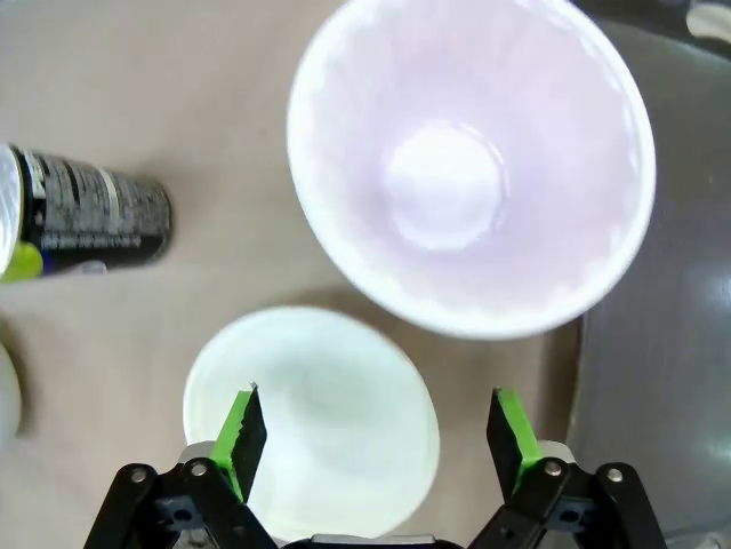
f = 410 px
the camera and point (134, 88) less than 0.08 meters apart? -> No.
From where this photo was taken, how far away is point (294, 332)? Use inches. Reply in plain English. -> The camera is separated from point (294, 332) by 6.5 inches.
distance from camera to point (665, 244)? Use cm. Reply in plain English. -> The camera sees point (665, 244) at a depth of 18.9 centimeters.
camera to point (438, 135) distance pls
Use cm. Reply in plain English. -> Looking through the camera, point (438, 135) is about 19.2 centimeters away.
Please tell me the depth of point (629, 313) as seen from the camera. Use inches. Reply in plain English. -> The distance from the camera to point (629, 313) is 7.6 inches.
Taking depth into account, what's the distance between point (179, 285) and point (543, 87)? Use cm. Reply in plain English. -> Point (179, 285) and point (543, 87) are 20.0 centimeters apart.
